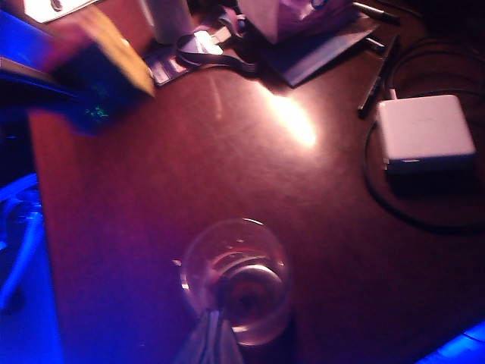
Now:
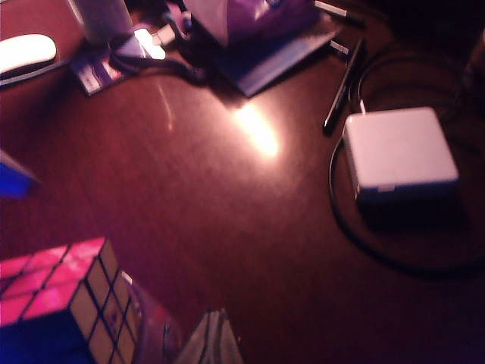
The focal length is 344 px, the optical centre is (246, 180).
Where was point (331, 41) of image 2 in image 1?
[368, 37]
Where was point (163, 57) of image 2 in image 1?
[220, 53]
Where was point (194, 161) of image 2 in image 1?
[247, 139]
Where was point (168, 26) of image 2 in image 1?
[225, 27]
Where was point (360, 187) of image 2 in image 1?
[388, 160]
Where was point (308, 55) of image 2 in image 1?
[347, 50]
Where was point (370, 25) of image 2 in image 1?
[404, 22]
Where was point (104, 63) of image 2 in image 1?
[172, 59]
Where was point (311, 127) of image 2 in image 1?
[348, 112]
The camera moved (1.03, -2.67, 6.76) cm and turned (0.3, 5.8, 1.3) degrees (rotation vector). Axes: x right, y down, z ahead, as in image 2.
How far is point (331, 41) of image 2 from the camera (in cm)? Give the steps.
In image 1: (368, 37)
Lens distortion: small
Without the rotation = (368, 37) rotated by (-0.3, -5.8, -1.3) degrees = (327, 41)
Shift in x = 327 - 331 = -4 px, too small to triangulate
Depth: about 40.7 cm
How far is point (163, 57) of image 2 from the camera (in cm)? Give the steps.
In image 1: (220, 53)
Lens distortion: small
Without the rotation = (220, 53) rotated by (-0.3, -5.8, -1.3) degrees = (182, 54)
Shift in x = 182 - 163 = 19 px
Pixels from centre = 182 - 246 = -64 px
Depth = (focal length * move right - pixels from centre * move ahead) / shift = (344 * 1.03 - (-64) * 6.76) / 19 = (354.32 - (-432.64)) / 19 = 786.96 / 19 = 41.4 cm
